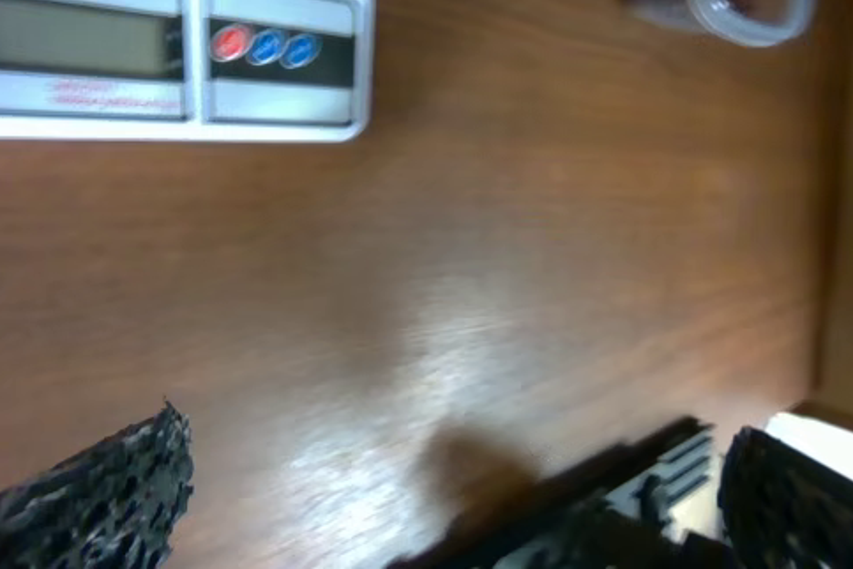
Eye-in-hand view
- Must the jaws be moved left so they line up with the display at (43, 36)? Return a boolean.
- True
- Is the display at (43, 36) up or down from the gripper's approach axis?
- Up
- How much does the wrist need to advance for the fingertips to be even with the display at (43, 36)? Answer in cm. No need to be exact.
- 13 cm
